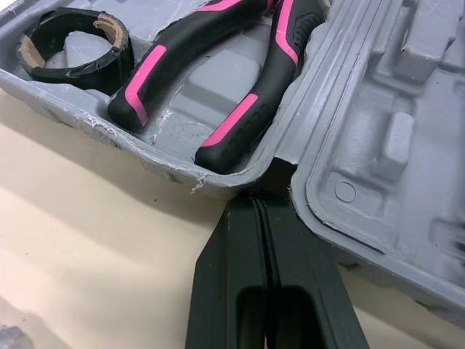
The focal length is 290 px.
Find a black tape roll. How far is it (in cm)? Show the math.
Location: (73, 47)
Endpoints: (22, 37), (132, 58)
Size in the image = √((132 - 22)² + (58 - 37)²) = 112 px
True size ≈ 4.1 cm
Depth = focal length · true size / size in the image = 290 · 4.1 / 112 = 10.6 cm
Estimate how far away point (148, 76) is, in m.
0.099
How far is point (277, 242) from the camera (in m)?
0.064
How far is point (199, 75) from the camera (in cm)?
11.4
